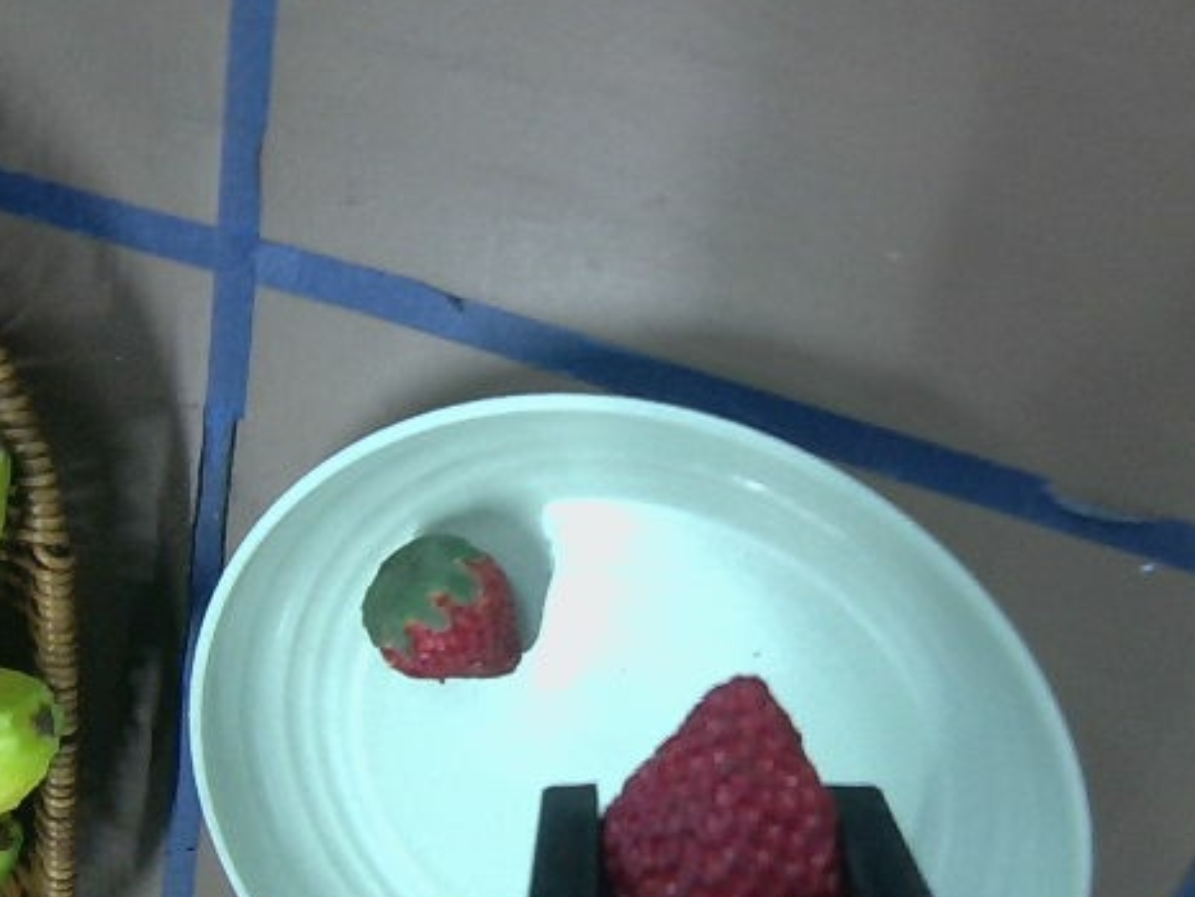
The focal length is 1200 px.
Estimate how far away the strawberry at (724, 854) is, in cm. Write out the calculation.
True size ≈ 2.7 cm
Edges: (605, 863), (838, 846)
Apparent size = √((838 − 605)² + (863 − 846)²) = 234 px
Distance = focal length × true size / apparent size = 1200 × 2.7 / 234 = 13.8 cm
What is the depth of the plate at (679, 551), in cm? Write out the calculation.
True size ≈ 18.0 cm
Edges: (191, 712), (1030, 656)
Apparent size = √((1030 − 191)² + (712 − 656)²) = 841 px
Distance = focal length × true size / apparent size = 1200 × 18.0 / 841 = 25.7 cm
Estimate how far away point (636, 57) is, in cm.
22.1
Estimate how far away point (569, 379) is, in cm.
24.8
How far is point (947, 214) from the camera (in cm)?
21.8
